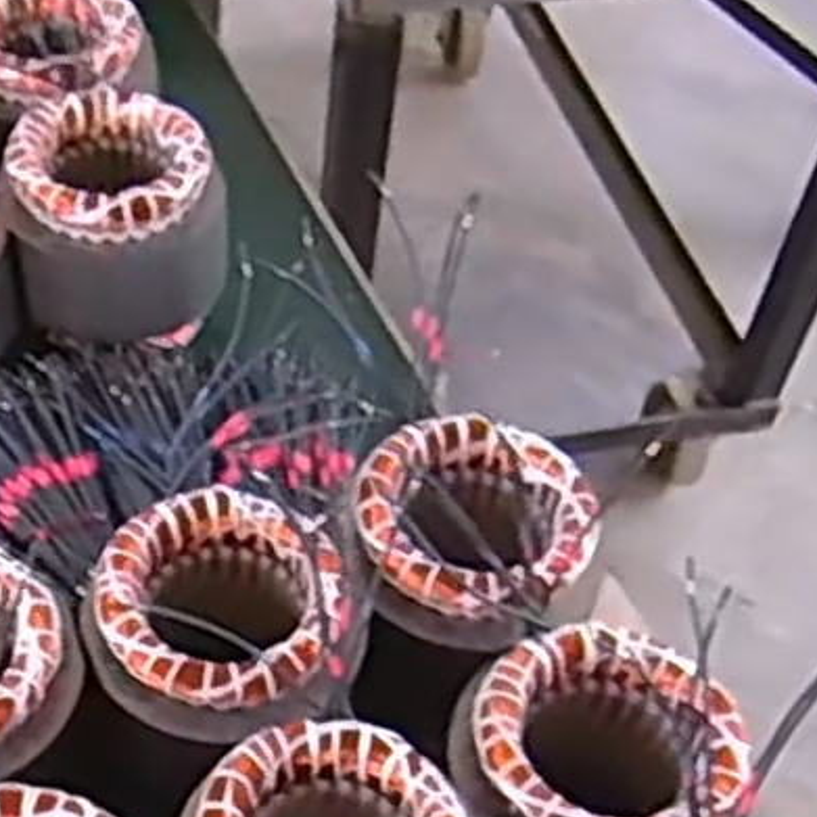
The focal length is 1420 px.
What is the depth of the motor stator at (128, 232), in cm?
97.1
